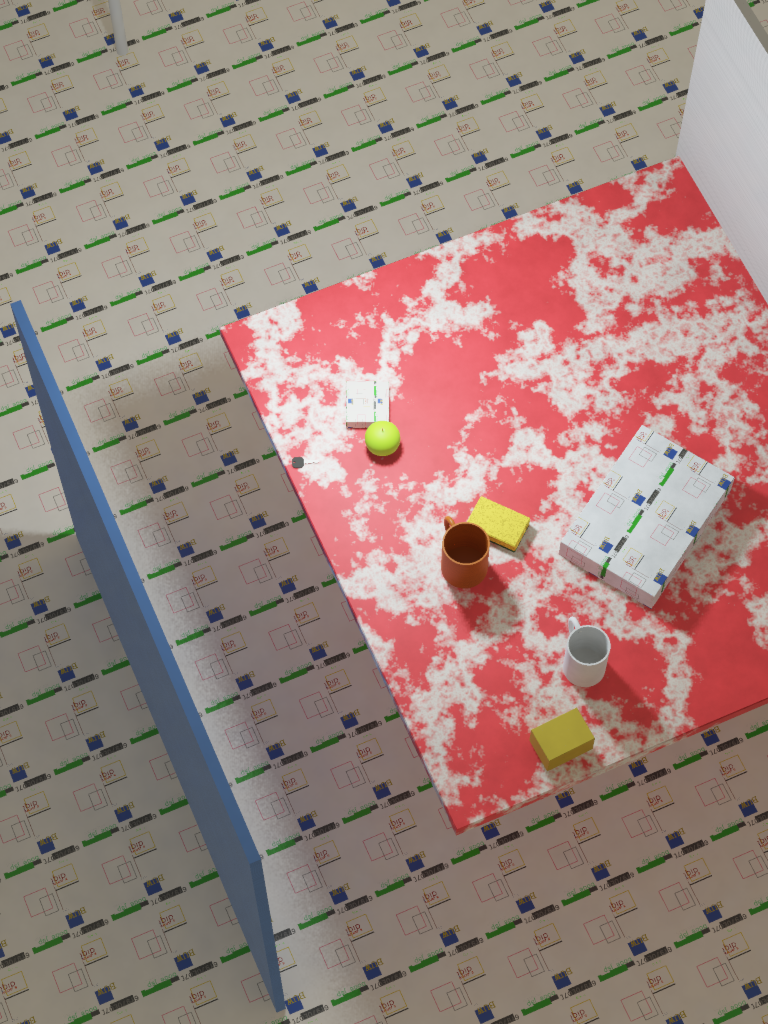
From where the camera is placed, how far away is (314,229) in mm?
5291

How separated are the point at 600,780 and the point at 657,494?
0.774 m

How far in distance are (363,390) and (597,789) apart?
1.000 meters

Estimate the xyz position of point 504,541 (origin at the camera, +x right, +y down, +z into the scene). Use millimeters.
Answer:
(221, 54, 4189)

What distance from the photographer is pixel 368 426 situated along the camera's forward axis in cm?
431.5

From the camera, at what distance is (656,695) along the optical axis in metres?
4.084

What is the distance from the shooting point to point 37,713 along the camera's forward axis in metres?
4.769

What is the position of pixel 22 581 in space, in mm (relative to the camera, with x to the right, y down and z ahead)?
(-775, 149, 4901)

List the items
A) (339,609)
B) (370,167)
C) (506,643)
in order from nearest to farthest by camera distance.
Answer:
(506,643) < (339,609) < (370,167)

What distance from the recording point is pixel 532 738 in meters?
4.017

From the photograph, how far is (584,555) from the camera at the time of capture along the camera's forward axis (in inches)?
163.15

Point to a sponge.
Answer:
(500, 523)

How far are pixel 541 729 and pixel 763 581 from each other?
1.714 feet

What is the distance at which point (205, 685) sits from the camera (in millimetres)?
4795

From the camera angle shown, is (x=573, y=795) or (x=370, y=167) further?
(x=370, y=167)

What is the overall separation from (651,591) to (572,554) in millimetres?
163

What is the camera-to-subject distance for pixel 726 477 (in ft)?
13.820

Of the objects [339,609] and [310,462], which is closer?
[310,462]
